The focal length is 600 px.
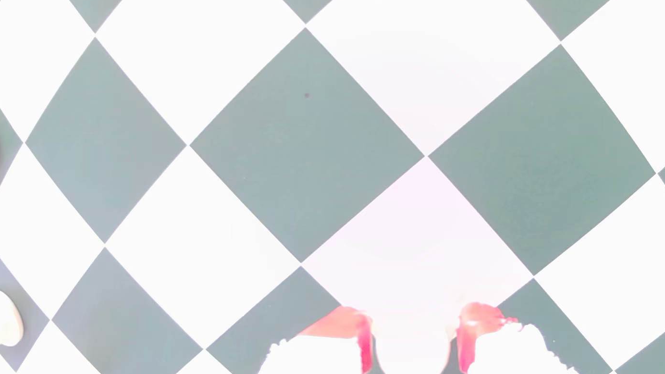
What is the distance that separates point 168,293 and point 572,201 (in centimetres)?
9.9

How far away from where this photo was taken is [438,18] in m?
0.115

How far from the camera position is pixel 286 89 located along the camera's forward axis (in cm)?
12.3

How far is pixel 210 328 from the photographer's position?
142mm

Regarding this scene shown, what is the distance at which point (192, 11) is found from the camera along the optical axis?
0.398 feet

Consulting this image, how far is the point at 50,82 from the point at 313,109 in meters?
0.071

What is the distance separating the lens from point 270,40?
4.76 inches

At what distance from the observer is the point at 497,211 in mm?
124

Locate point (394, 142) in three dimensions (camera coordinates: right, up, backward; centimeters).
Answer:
(1.3, 0.9, -12.3)

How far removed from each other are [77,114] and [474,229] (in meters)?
0.099

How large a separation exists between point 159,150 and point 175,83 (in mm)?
16

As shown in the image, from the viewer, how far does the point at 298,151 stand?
12.7 cm

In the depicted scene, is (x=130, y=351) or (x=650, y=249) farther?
(x=130, y=351)

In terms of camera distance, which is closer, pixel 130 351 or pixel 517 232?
pixel 517 232

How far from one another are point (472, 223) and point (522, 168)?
16mm

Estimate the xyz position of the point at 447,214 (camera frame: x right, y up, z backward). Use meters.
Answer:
(0.025, -0.006, -0.126)

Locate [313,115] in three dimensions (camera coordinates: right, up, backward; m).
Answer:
(-0.004, 0.015, -0.124)

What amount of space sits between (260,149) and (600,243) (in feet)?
0.258

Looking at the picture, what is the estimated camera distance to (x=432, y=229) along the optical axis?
0.417 feet

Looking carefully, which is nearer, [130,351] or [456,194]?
[456,194]

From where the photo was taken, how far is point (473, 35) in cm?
11.5
